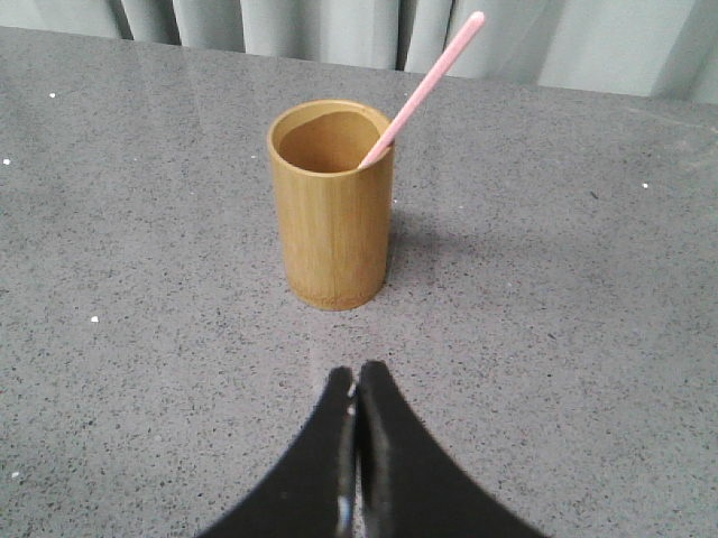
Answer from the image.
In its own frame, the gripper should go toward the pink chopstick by 2 in right and 3 in up.
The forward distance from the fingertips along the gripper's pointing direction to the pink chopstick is 8 in.
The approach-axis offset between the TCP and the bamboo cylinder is 9 in.
